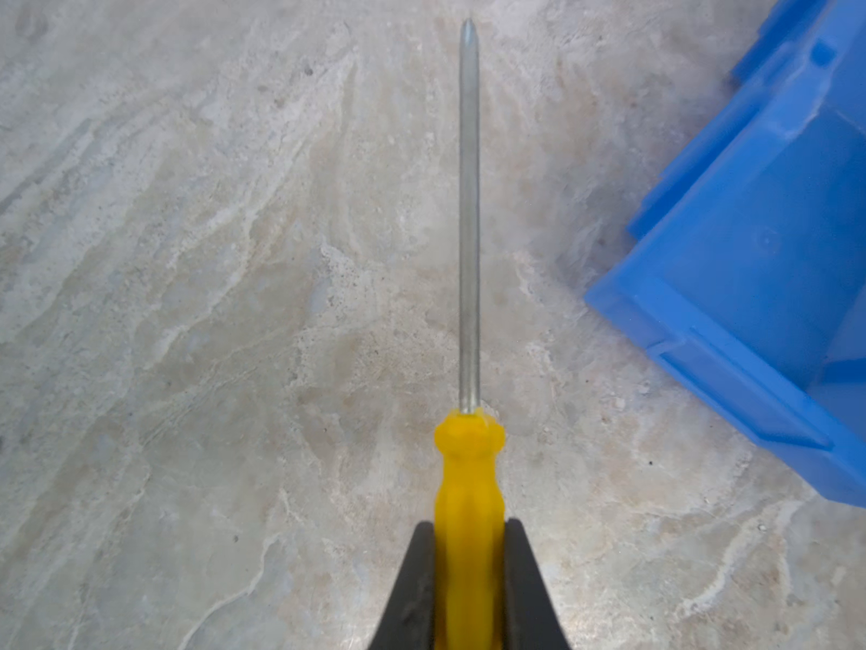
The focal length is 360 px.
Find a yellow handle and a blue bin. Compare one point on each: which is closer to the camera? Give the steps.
Yellow handle: at (468, 436), depth: about 8.7 cm
Blue bin: at (800, 285), depth: about 22.2 cm
Comparison: 8.7 < 22.2
Closer: yellow handle
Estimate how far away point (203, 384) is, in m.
0.188
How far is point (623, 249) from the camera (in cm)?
22.1
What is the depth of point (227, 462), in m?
0.182
